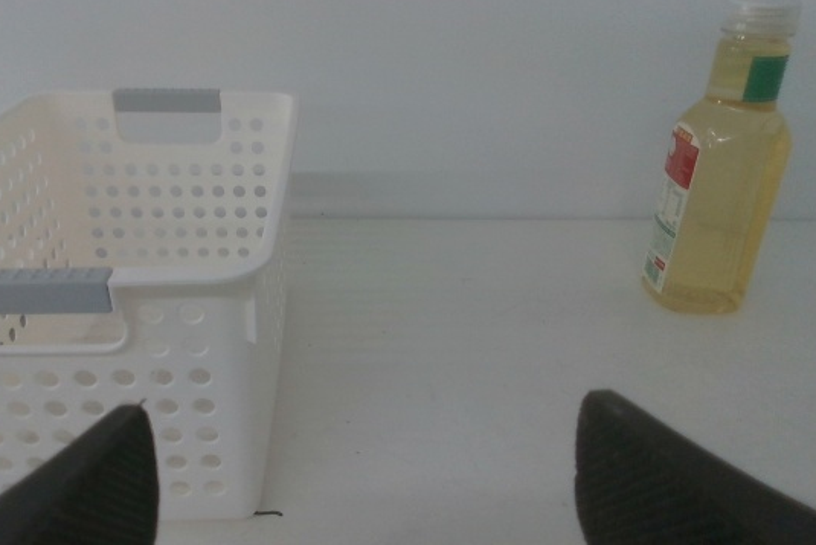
What forward distance along the approach axis separates the fingertips from the yellow bottle? Give it in centimeters. Just the number.
32.2
From the jaws, how far left or right is the yellow bottle? Give it in centimeters.
23.1 to the right
Where's the dustbin relative to the claw, left or right?
left
Along the line the hand is pointing, how far ahead of the fingertips does the dustbin lie? Give it in centimeters. Just the number.
12.1
